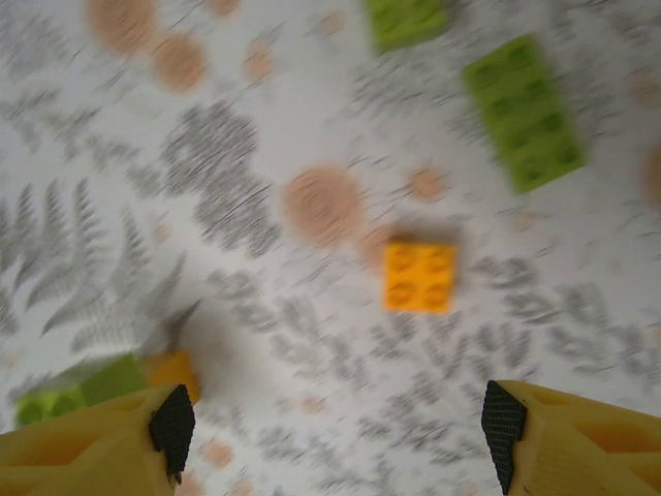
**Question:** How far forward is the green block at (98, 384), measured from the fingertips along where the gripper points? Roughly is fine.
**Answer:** ~6 cm

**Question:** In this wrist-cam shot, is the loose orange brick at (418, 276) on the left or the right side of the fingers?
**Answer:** right

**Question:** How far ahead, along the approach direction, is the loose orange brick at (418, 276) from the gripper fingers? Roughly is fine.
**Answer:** ~9 cm

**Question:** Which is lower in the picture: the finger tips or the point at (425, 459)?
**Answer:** the point at (425, 459)

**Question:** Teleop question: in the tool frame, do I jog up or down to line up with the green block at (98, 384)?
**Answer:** down

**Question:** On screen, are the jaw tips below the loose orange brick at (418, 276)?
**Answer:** yes

